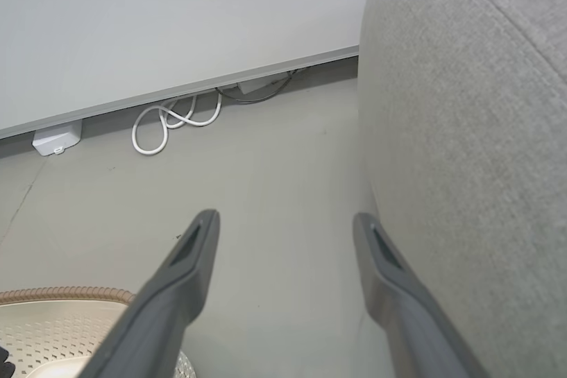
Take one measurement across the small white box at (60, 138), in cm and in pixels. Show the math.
True size ~ 9.8 cm
Edge pixels: (33, 145), (80, 133)
Size in pixels = sqrt((80 - 33)**2 + (145 - 133)**2) = 49 px
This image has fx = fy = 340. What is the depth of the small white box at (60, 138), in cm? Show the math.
Depth = focal length * true size / size in pixels = 340 * 9.8 / 49 = 68.0 cm
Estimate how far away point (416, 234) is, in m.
0.21
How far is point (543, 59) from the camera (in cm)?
12.2
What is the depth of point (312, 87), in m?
0.71
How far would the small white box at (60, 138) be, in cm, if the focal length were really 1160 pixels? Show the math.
Depth = focal length * true size / size in pixels = 1160 * 9.8 / 49 = 232.0 cm
